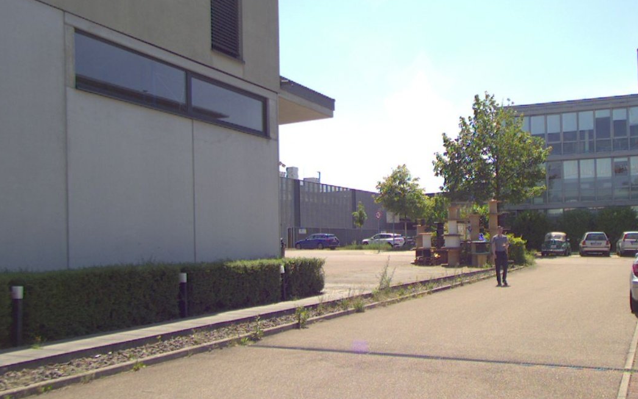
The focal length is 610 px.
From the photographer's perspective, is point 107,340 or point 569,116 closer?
point 107,340

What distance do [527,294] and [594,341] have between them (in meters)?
6.65

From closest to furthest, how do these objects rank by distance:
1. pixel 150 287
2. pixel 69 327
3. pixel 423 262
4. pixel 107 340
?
pixel 107 340 → pixel 69 327 → pixel 150 287 → pixel 423 262

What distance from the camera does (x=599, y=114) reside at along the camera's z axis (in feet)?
149

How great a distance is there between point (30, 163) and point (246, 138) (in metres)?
5.43

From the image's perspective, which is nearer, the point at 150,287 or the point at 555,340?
the point at 555,340

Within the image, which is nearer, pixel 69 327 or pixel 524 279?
pixel 69 327

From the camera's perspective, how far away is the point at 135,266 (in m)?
9.38

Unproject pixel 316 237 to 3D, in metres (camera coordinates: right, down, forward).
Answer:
(-0.13, 3.39, 55.50)

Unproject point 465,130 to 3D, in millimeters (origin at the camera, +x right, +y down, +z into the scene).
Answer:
(9791, -4356, 39901)

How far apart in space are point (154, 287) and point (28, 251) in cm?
185

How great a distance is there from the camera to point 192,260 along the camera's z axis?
40.2ft

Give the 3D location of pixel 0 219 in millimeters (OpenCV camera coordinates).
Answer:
(-4512, 287, 8968)

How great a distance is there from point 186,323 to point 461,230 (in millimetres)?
20519

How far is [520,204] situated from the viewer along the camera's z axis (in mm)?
46822

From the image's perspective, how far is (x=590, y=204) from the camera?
45.0 m

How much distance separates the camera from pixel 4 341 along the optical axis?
7778 millimetres

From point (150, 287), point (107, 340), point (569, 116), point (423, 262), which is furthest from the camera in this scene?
point (569, 116)

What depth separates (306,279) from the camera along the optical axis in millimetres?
13575

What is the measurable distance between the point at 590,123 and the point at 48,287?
45.1 m

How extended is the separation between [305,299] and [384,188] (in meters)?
37.4

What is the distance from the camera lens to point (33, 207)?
942 cm

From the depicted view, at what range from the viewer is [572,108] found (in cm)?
4601
